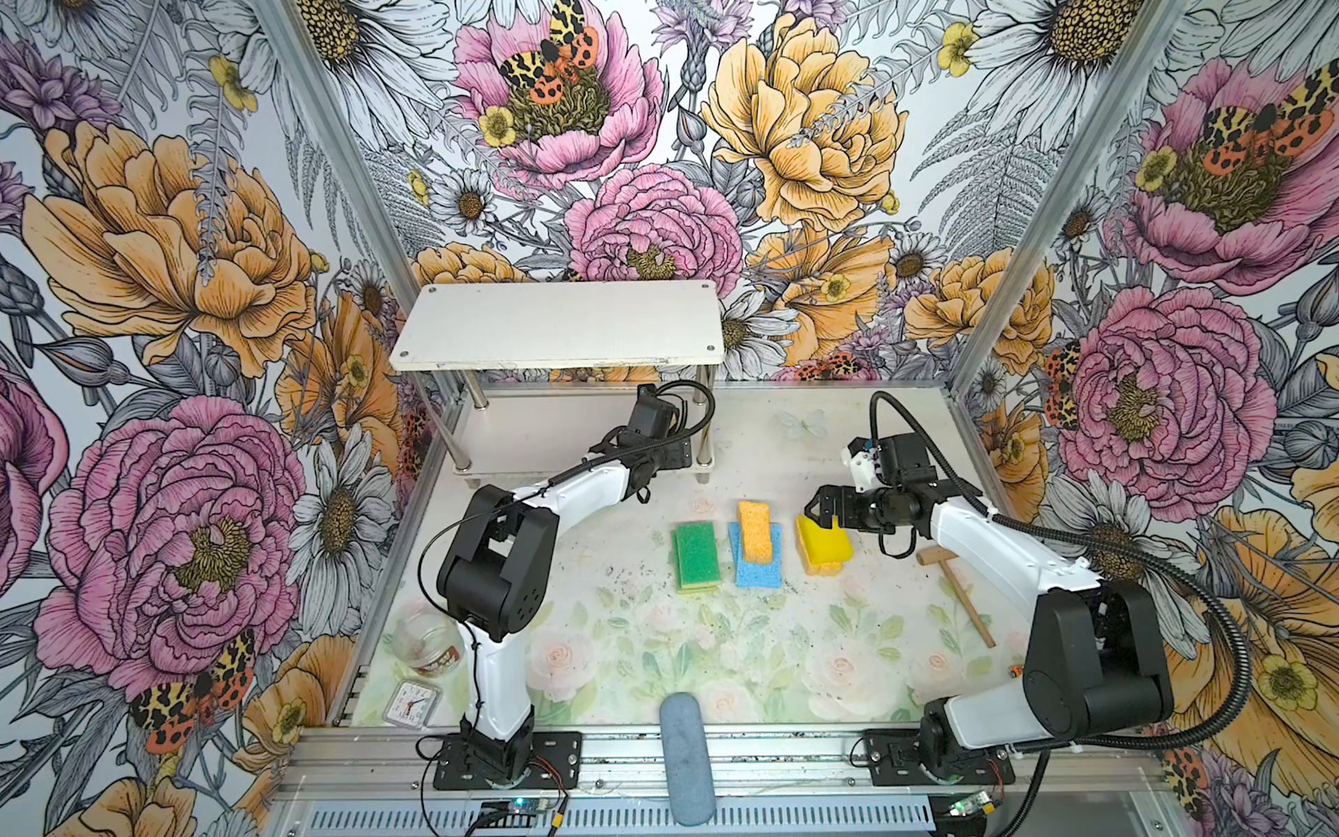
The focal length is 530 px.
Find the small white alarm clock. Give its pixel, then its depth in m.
(409, 704), 0.779 m
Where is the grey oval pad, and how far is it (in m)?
(688, 768), 0.714 m
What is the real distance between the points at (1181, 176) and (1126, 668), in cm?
68.8
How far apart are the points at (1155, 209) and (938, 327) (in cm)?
43.7
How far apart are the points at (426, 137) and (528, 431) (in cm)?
53.9
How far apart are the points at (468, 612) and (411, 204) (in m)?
0.779
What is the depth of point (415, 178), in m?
0.924
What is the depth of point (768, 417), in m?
1.198
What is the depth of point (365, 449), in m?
0.946
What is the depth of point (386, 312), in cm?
101.8
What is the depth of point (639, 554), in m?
0.969
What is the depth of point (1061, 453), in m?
0.952
